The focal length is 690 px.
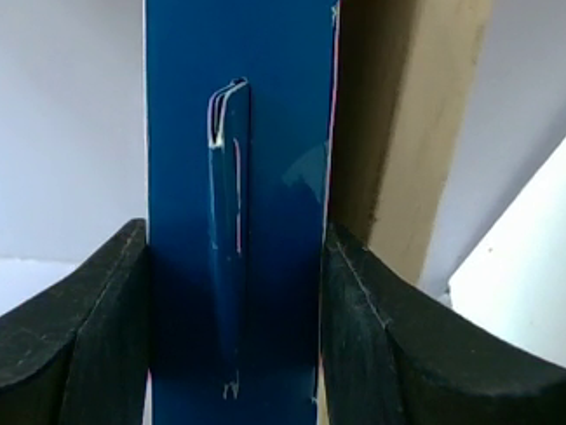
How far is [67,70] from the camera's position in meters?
0.45

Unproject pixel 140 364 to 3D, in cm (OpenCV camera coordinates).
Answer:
(-2.6, 2.8, 12.6)

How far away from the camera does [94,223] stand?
60.3 centimetres

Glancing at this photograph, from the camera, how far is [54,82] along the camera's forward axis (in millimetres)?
457

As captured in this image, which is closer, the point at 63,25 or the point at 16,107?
the point at 63,25

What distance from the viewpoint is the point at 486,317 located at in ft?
1.90

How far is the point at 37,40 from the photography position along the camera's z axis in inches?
16.69

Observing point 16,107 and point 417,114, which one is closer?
point 417,114

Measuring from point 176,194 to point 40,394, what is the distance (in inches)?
2.30

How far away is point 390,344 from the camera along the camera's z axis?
0.274 ft

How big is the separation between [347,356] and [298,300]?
31 mm

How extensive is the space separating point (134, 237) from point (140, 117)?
371 mm

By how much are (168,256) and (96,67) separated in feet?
1.15

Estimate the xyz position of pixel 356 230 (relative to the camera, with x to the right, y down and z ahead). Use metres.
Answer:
(0.017, 0.004, 0.161)

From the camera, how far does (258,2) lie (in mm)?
111

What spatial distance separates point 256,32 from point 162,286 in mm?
50

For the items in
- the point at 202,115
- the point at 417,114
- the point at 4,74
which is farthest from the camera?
the point at 4,74

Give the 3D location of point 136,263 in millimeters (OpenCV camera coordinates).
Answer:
(-26, 9, 120)

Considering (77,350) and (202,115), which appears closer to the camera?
(77,350)

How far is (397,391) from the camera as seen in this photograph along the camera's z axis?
0.07m

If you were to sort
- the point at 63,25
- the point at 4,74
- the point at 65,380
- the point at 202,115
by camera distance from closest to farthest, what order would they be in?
the point at 65,380 → the point at 202,115 → the point at 63,25 → the point at 4,74

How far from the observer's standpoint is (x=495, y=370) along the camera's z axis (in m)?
0.07

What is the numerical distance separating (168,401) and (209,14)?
0.07 m
